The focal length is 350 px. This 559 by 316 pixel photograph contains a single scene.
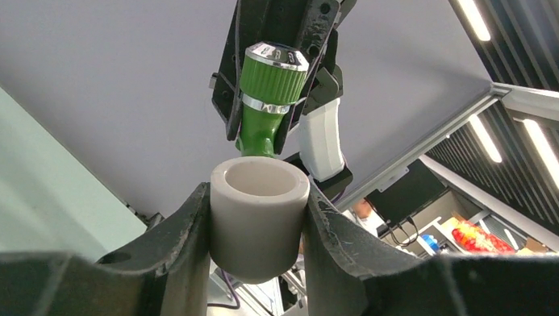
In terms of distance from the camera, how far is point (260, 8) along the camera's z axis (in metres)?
0.243

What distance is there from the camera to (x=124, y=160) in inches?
34.82

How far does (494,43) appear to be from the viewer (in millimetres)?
2647

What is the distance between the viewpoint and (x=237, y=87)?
0.228 m

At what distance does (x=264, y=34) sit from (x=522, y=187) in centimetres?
449.9

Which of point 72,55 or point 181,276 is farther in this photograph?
point 72,55

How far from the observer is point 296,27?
10.26 inches

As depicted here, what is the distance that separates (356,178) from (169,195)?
1.681 ft

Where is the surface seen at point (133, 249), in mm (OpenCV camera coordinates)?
(-33, 21, 78)

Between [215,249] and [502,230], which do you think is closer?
[215,249]

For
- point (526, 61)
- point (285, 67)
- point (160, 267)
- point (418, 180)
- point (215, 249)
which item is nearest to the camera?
point (160, 267)

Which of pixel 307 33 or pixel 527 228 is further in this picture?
pixel 527 228

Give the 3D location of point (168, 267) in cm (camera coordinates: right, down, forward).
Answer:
(-2.1, 2.0, 6.4)

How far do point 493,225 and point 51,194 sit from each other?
15.980ft

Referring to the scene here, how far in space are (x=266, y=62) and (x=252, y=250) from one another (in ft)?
0.358

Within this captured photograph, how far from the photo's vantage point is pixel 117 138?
864 mm

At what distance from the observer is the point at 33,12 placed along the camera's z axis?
74.8cm

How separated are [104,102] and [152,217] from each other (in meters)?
0.327

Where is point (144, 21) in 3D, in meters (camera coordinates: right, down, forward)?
(-0.314, -0.319, 0.784)

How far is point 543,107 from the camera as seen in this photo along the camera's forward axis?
2.376 feet

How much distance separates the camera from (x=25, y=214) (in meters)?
0.573

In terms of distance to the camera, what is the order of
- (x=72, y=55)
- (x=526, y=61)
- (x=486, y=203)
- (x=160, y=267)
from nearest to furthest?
(x=160, y=267)
(x=72, y=55)
(x=526, y=61)
(x=486, y=203)

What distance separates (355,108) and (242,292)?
2.125 ft
